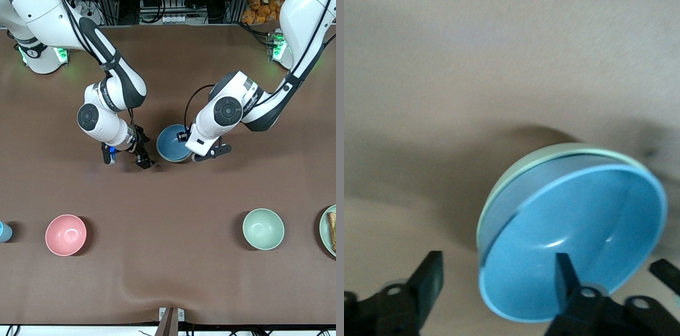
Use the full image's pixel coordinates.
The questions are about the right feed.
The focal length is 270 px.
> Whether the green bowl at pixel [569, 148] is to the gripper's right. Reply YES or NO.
YES.
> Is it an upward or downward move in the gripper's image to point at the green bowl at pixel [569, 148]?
To line up on the green bowl at pixel [569, 148], the camera view shows the gripper should go up.
